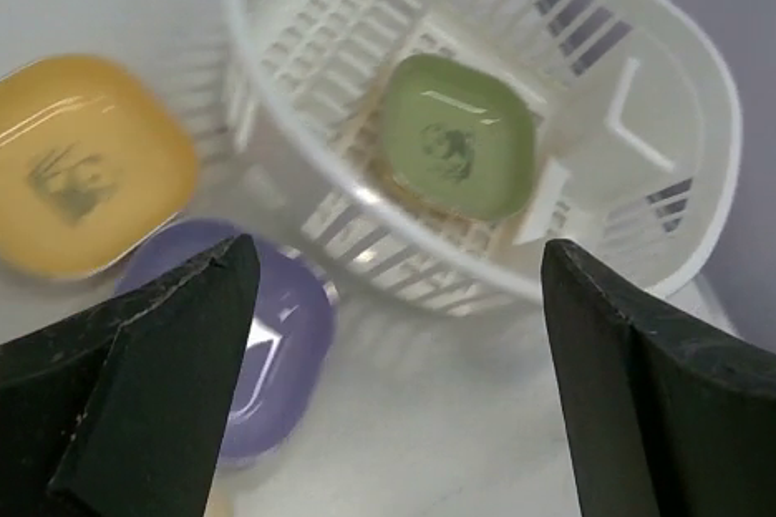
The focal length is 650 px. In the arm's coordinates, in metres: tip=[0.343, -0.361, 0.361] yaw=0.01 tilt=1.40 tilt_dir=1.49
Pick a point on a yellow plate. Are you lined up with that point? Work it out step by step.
Yellow plate: at (62, 163)
Going straight down, the gripper lands at: (182, 426)
Gap right in the image ≈ -0.109 m
Gap up in the image ≈ 0.164 m
Image right, in the arm's axes = (cos(yaw), sin(yaw)) = (cos(0.01), sin(0.01)) = (1.000, 0.010)
Image up, in the arm's axes = (-sin(yaw), cos(yaw)) = (-0.010, 1.000)
Move = gap right × image right + gap up × image up = -0.109 × (1.000, 0.010) + 0.164 × (-0.010, 1.000) = (-0.111, 0.163) m
New position = tip + move = (0.343, -0.361) + (-0.111, 0.163) = (0.232, -0.198) m
Distance to move = √((-0.111)² + 0.163²) = 0.197 m
Lined up (within 0.02 m)? 0.197 ≥ 0.02, so no
